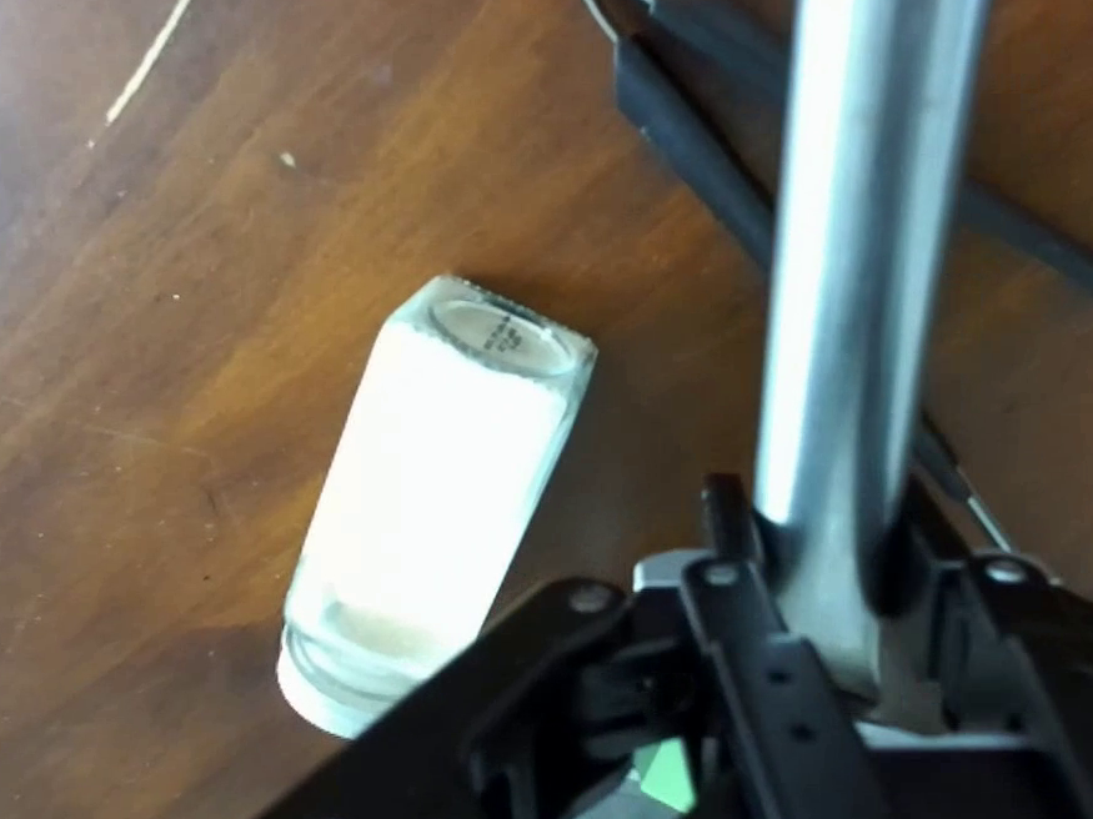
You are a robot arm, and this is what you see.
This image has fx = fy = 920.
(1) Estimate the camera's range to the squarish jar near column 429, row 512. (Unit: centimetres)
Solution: Approximately 19.3 centimetres.
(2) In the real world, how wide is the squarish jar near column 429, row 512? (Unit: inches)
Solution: Approximately 1.7 inches.
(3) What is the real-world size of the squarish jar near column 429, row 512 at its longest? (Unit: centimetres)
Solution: Approximately 11.1 centimetres.
